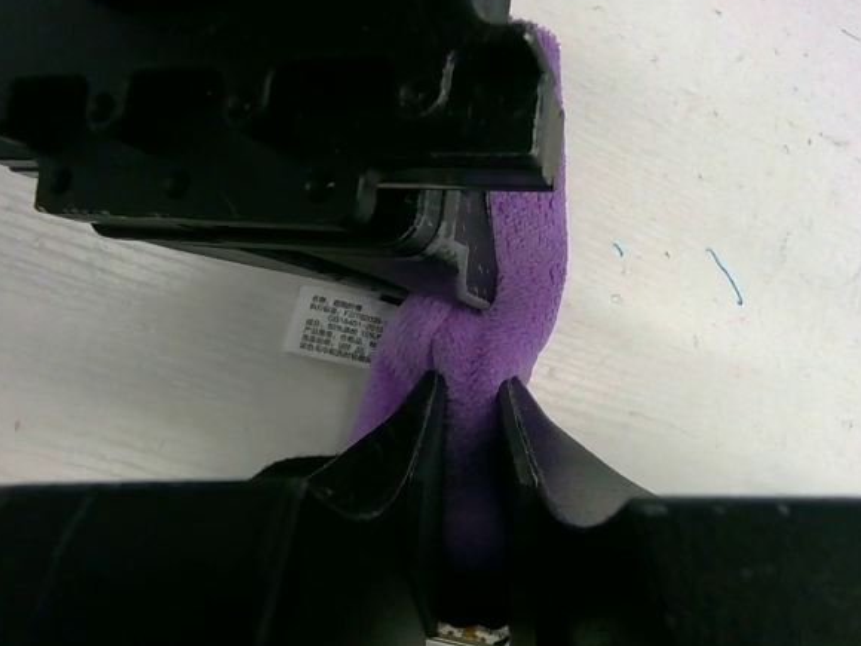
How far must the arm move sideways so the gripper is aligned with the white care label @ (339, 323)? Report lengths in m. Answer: left by 0.039
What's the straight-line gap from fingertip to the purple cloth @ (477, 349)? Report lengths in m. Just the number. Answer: 0.023
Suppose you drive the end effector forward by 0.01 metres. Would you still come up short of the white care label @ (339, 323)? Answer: yes
